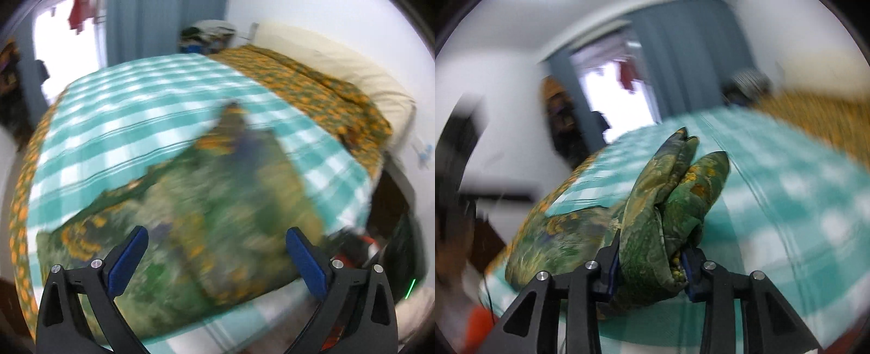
* **lens-to-teal checked sheet at <122, 114> distance (centimetres):** 56.7
* **the orange floral bedspread at <326, 90> distance from viewpoint (centimetres):** 78.4
* **camera-to-spot at <96, 126> distance (centimetres):** 51.3
* **the spot at <157, 246> camera distance (centimetres):** 25.0
* **farther from camera (the spot at <179, 304> vs the spot at <271, 308>):** spot at <271, 308>
* **the spot at <343, 82> camera distance (centimetres):** 71.3
